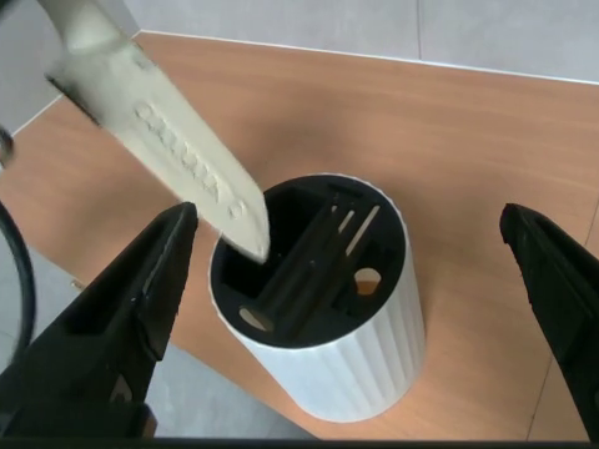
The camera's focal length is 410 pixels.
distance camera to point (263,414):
47.8 inches
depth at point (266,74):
33.0 inches
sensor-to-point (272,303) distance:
11.2 inches
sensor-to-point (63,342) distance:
3.0 inches
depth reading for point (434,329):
17.5 inches
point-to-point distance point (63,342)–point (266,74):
32.7 inches
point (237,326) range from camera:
11.1 inches
